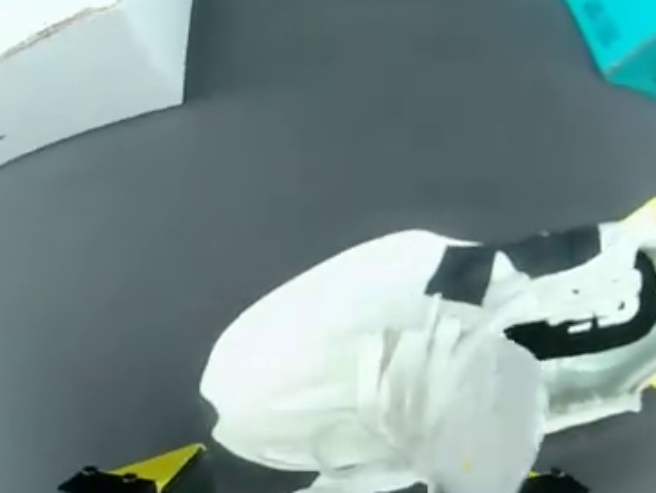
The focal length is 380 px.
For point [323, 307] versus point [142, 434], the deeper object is point [142, 434].
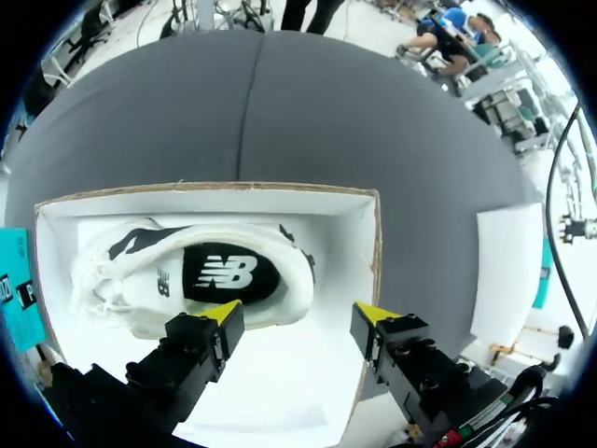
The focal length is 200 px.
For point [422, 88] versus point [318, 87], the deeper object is point [422, 88].
